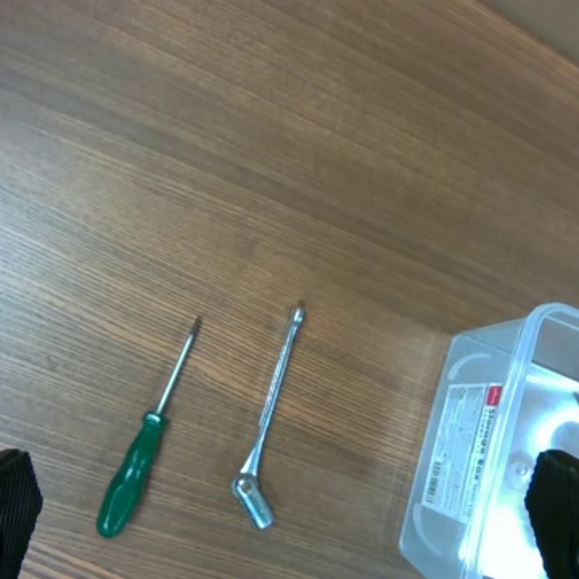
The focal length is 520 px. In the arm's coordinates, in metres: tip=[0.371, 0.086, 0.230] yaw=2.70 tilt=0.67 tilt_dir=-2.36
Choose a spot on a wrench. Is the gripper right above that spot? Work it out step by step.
Wrench: pixel (245, 483)
Going straight down, the gripper lands at: (185, 405)
Offset right in the picture ≈ 0.038 m
Offset up in the picture ≈ -0.047 m
Picture right, in the arm's axes = (cos(yaw), sin(yaw)) = (cos(2.70), sin(2.70)) = (-0.904, 0.427)
Picture up, in the arm's axes = (-sin(yaw), cos(yaw)) = (-0.427, -0.904)
Move = offset right * picture right + offset up * picture up = 0.038 * (-0.904, 0.427) + (-0.047) * (-0.427, -0.904) = (-0.014, 0.059) m
New position = tip + move = (0.371, 0.086) + (-0.014, 0.059) = (0.357, 0.145) m
Length of the move = sqrt((-0.014)^2 + 0.059^2) = 0.061 m
Lined up (within 0.02 m)? 0.061 >= 0.02, so no
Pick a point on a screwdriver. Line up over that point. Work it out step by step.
Screwdriver: pixel (123, 492)
Going straight down, the gripper lands at: (185, 405)
Offset right in the picture ≈ -0.035 m
Offset up in the picture ≈ -0.050 m
Picture right, in the arm's axes = (cos(yaw), sin(yaw)) = (cos(2.70), sin(2.70)) = (-0.904, 0.427)
Picture up, in the arm's axes = (-sin(yaw), cos(yaw)) = (-0.427, -0.904)
Move = offset right * picture right + offset up * picture up = -0.035 * (-0.904, 0.427) + (-0.050) * (-0.427, -0.904) = (0.053, 0.030) m
New position = tip + move = (0.371, 0.086) + (0.053, 0.030) = (0.424, 0.116) m
Length of the move = sqrt(0.053^2 + 0.030^2) = 0.061 m
Lined up before moving (within 0.02 m)? 0.061 >= 0.02, so no
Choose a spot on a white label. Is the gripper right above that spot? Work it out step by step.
White label: pixel (473, 399)
Going straight down, the gripper lands at: (185, 405)
Offset right in the picture ≈ 0.169 m
Offset up in the picture ≈ 0.006 m
Picture right, in the arm's axes = (cos(yaw), sin(yaw)) = (cos(2.70), sin(2.70)) = (-0.904, 0.427)
Picture up, in the arm's axes = (-sin(yaw), cos(yaw)) = (-0.427, -0.904)
Move = offset right * picture right + offset up * picture up = 0.169 * (-0.904, 0.427) + 0.006 * (-0.427, -0.904) = (-0.155, 0.067) m
New position = tip + move = (0.371, 0.086) + (-0.155, 0.067) = (0.216, 0.153) m
Length of the move = sqrt((-0.155)^2 + 0.067^2) = 0.169 m
Lined up (within 0.02 m)? 0.169 >= 0.02, so no
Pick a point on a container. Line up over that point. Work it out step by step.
Container: pixel (467, 541)
Going straight down, the gripper lands at: (185, 405)
Offset right in the picture ≈ 0.139 m
Offset up in the picture ≈ -0.066 m
Picture right, in the arm's axes = (cos(yaw), sin(yaw)) = (cos(2.70), sin(2.70)) = (-0.904, 0.427)
Picture up, in the arm's axes = (-sin(yaw), cos(yaw)) = (-0.427, -0.904)
Move = offset right * picture right + offset up * picture up = 0.139 * (-0.904, 0.427) + (-0.066) * (-0.427, -0.904) = (-0.097, 0.119) m
New position = tip + move = (0.371, 0.086) + (-0.097, 0.119) = (0.274, 0.205) m
Length of the move = sqrt((-0.097)^2 + 0.119^2) = 0.154 m
Lined up before moving (within 0.02 m)? 0.154 >= 0.02, so no
